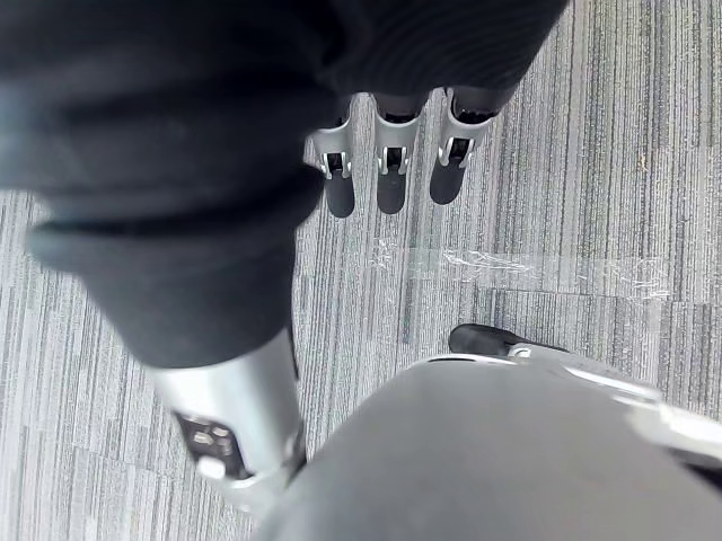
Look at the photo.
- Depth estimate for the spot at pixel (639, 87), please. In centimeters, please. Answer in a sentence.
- Seen from the camera, the spot at pixel (639, 87) lies at a depth of 52.2 cm.
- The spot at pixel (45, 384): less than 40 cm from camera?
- Nope
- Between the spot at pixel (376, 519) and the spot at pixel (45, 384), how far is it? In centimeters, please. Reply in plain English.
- Straight-line distance, the spot at pixel (45, 384) to the spot at pixel (376, 519): 124.1 cm.
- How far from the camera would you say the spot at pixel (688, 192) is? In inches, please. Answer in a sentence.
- The camera sees the spot at pixel (688, 192) at a depth of 19.3 in.
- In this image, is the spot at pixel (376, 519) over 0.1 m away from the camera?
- Nope
